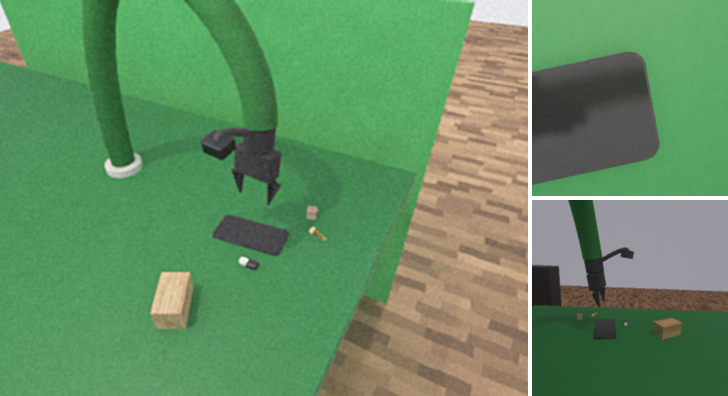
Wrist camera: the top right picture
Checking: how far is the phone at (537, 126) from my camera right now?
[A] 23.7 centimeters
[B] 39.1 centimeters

[A] 23.7 centimeters

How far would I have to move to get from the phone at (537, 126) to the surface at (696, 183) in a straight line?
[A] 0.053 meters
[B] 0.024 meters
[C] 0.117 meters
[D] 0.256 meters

[C] 0.117 meters

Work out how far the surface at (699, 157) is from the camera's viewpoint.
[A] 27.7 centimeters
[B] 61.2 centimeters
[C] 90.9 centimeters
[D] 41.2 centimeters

[A] 27.7 centimeters

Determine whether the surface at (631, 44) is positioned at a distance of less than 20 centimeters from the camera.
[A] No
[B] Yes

[A] No

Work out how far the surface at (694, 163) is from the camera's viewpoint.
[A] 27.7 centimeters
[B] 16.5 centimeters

[A] 27.7 centimeters

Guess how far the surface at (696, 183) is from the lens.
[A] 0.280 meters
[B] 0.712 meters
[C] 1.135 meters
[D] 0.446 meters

[A] 0.280 meters

